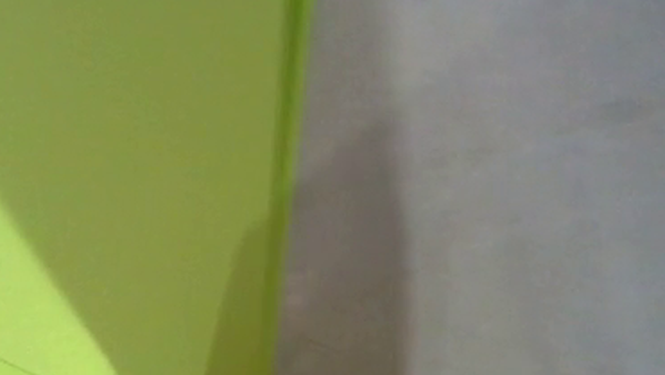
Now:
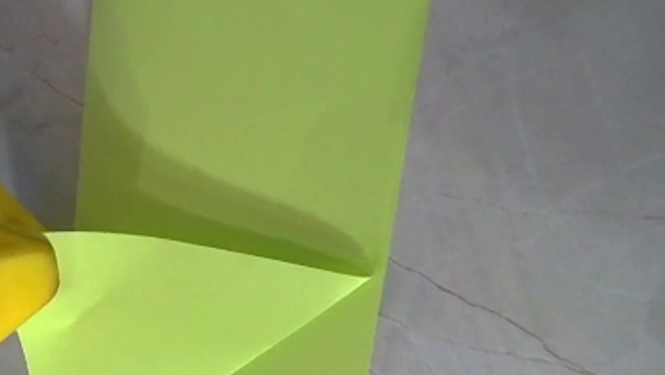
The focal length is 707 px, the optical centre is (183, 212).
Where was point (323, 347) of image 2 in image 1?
out of view
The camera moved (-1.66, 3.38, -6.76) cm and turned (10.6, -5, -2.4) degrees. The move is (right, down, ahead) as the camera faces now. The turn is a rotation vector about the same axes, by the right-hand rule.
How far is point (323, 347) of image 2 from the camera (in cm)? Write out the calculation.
In image 1: out of view, so can't triangulate
Estimated depth ~ 15.1 cm
